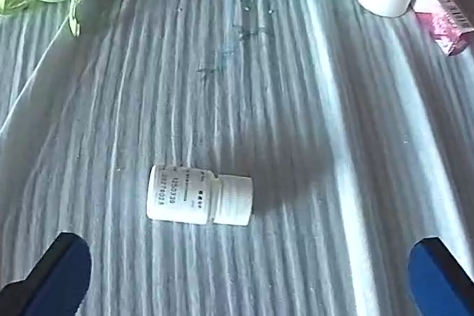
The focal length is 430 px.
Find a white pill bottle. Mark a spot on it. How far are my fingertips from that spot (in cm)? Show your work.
Where the fingertips would meet: at (244, 233), depth: about 13.1 cm
White pill bottle: at (182, 195), depth: about 20.1 cm
Ahead = object depth - fingertip depth = 20.1 - 13.1 = 7.0 cm
Right of the fingertips: about -3.0 cm
Down from the fingertips: about 0.1 cm
Straight-line distance = sqrt(ahead^2 + right^2 + down^2) = sqrt(7.0^2 + (-3.0)^2 + 0.1^2) = 7.6 cm
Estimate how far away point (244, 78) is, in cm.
27.7
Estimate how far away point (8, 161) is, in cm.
22.4
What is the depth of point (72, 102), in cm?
25.3
